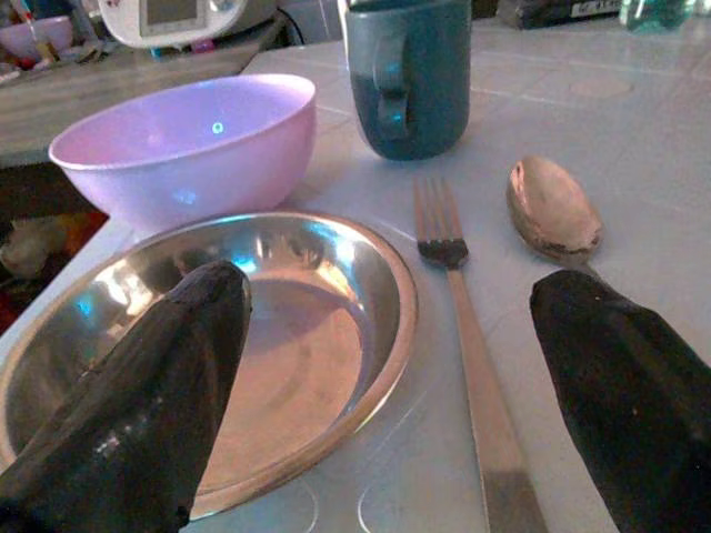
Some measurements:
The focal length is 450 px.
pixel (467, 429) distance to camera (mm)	147
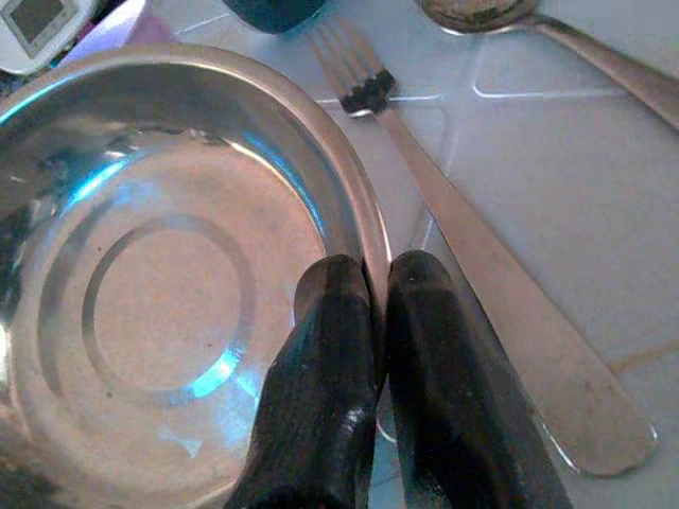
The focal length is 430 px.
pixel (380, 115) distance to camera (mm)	165
